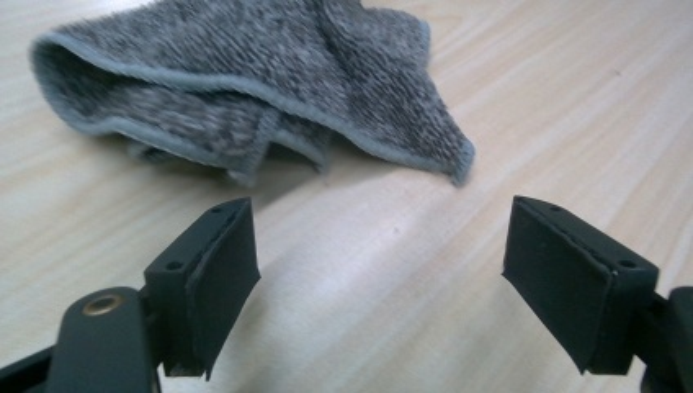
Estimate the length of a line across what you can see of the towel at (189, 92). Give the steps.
True size ≈ 14.5 cm
Edges: (43, 92), (437, 92)
Size in pixels = 437 - 43 = 394 px
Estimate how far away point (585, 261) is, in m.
0.069
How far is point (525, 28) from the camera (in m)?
0.221
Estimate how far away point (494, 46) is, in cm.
20.6
